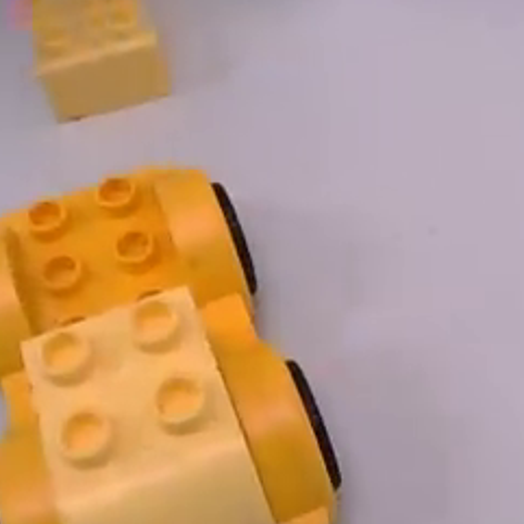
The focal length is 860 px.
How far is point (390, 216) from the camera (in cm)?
20.6
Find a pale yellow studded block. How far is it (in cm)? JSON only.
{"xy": [98, 61], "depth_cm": 22.1}
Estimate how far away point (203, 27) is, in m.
0.251
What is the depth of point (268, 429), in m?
0.145
